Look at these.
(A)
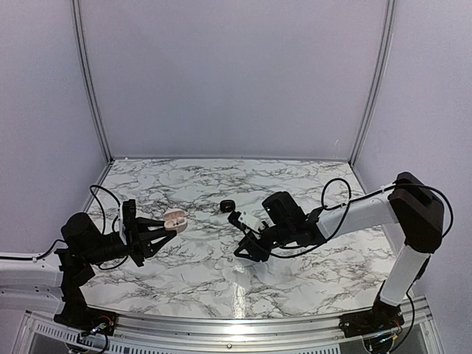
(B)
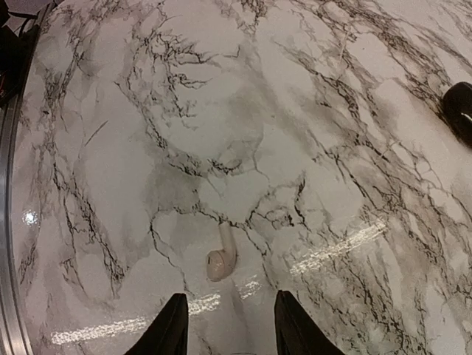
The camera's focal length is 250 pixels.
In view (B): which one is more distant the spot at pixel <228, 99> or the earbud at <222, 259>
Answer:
spot at pixel <228, 99>
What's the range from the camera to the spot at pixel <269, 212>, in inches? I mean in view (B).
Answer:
5.8
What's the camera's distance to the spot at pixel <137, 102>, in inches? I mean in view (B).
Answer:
7.7
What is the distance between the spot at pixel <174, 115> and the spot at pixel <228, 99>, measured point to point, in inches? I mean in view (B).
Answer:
1.7
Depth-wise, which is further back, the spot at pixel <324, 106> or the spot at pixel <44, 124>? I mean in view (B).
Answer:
spot at pixel <44, 124>
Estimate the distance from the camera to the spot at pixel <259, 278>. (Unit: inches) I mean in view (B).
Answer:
5.3
